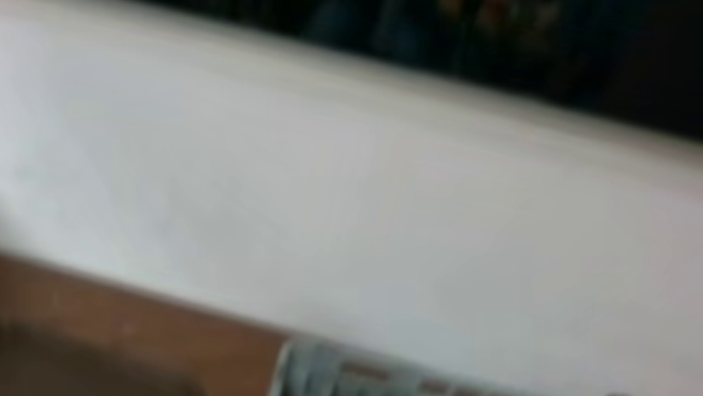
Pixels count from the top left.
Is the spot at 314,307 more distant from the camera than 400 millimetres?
yes
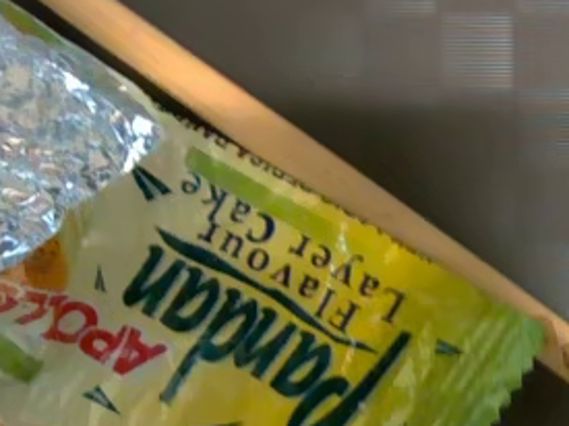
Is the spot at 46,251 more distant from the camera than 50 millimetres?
yes
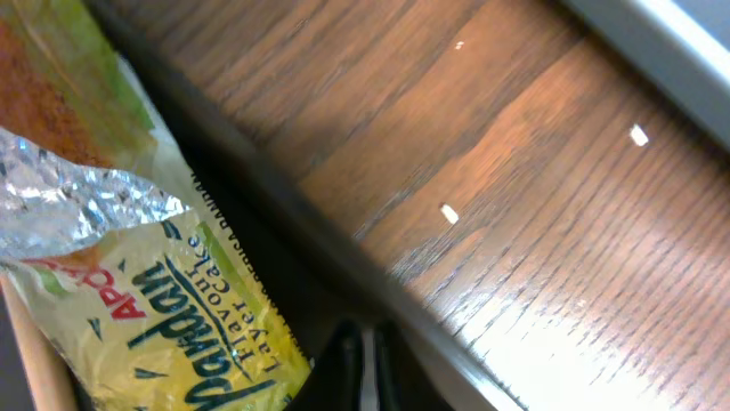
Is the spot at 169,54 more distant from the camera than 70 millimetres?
yes
